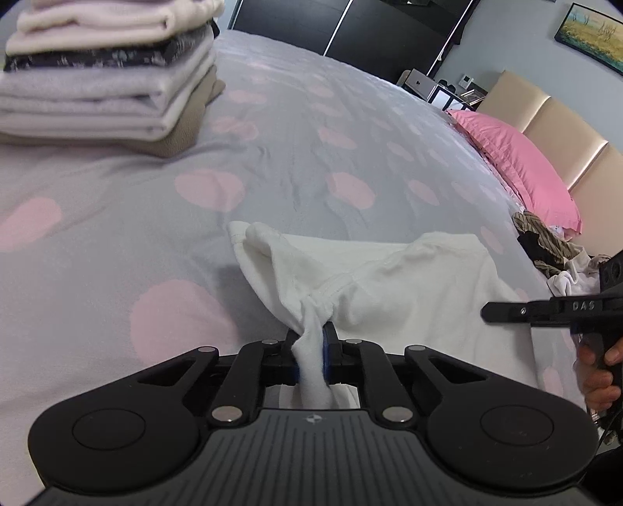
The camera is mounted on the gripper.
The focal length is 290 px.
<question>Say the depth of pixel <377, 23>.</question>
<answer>Around 168.7 cm</answer>
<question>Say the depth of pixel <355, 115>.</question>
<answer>Around 61.5 cm</answer>
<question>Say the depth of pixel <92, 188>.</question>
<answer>Around 20.5 cm</answer>
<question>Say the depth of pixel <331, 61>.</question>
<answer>Around 114.3 cm</answer>
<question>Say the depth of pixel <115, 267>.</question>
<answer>Around 17.7 cm</answer>
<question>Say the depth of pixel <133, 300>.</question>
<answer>Around 17.0 cm</answer>
